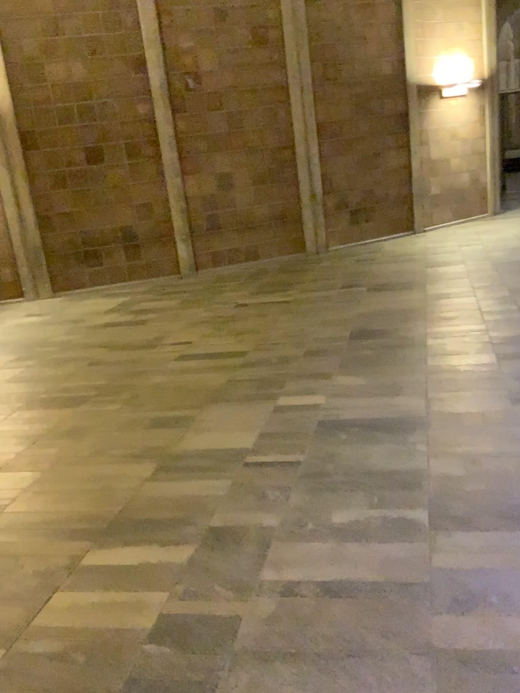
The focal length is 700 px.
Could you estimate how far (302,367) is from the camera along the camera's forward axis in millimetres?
4862

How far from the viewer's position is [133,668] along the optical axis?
83.6 inches

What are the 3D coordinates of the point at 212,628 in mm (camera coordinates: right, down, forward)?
(-152, 913, 2253)

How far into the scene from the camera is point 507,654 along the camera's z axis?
1969 mm

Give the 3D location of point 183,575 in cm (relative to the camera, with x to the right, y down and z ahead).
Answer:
(-28, 85, 258)

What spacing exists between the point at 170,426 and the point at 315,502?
53.4 inches

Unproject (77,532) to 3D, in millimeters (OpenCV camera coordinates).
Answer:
(-778, 795, 3001)

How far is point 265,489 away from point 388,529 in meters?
0.67

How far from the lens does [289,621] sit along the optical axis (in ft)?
7.36

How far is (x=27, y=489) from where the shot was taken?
11.5 ft

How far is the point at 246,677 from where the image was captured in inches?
79.5

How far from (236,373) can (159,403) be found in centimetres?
63

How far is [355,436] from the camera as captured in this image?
12.0ft

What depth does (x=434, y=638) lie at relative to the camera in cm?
207

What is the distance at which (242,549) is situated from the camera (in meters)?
2.70

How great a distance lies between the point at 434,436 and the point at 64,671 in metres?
2.09
